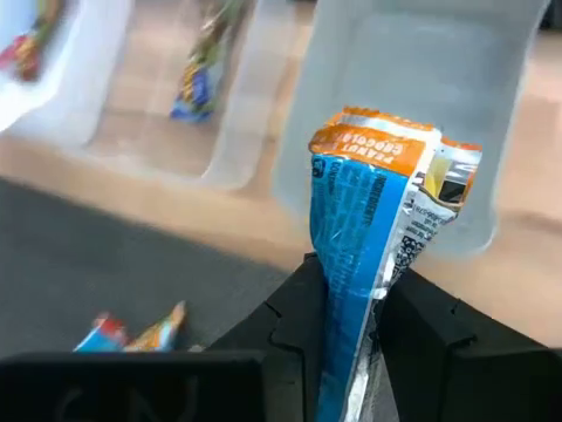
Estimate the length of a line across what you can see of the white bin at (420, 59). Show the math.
Real size ~ 17.5 cm
Opposite edges: (297, 82), (509, 130)
Size in the image = sqrt((509 - 297)**2 + (130 - 82)**2) = 217 px
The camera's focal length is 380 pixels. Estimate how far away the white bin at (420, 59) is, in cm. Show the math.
Distance from the camera = focal length * real size / size in the image = 380 * 17.5 / 217 = 30.6 cm
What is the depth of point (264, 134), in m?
0.335
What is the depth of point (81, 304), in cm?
35.6
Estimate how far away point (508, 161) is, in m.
0.289
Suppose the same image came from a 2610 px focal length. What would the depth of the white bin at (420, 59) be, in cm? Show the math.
Distance from the camera = focal length * real size / size in the image = 2610 * 17.5 / 217 = 210.5 cm
